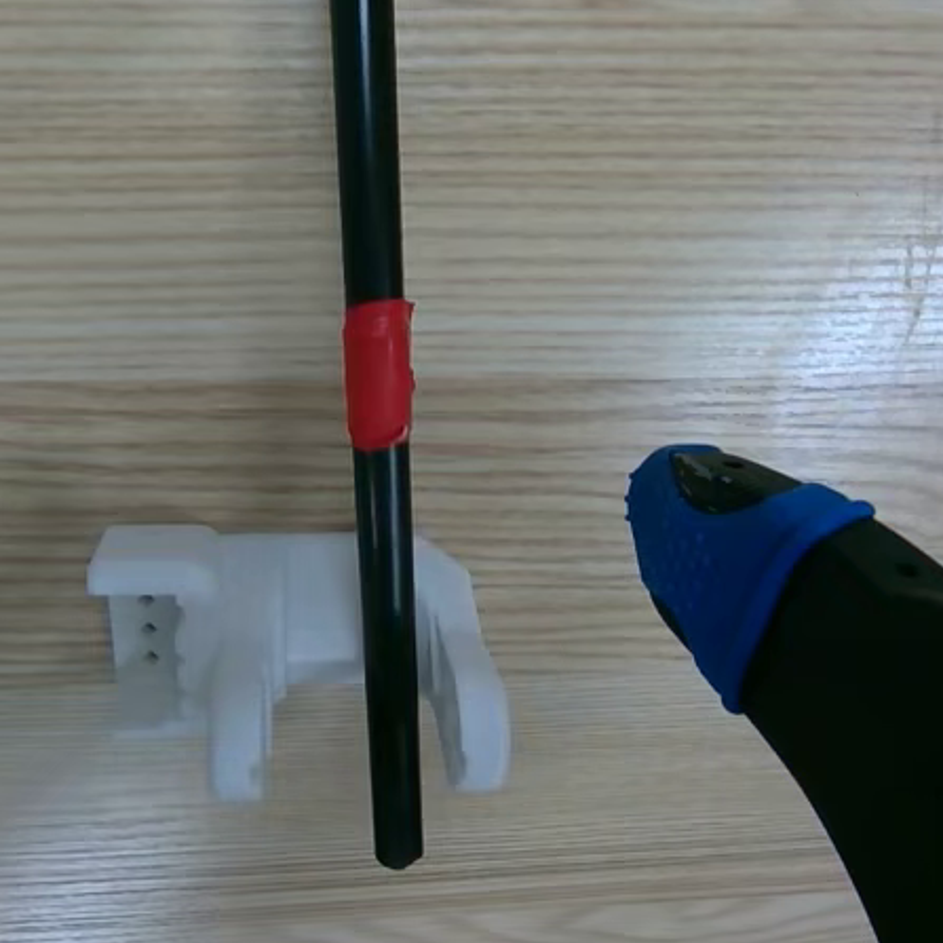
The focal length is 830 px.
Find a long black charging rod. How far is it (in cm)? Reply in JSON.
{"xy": [357, 62], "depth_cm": 14.4}
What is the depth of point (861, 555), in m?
0.08
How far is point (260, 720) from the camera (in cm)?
15.6
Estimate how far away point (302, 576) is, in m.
0.19
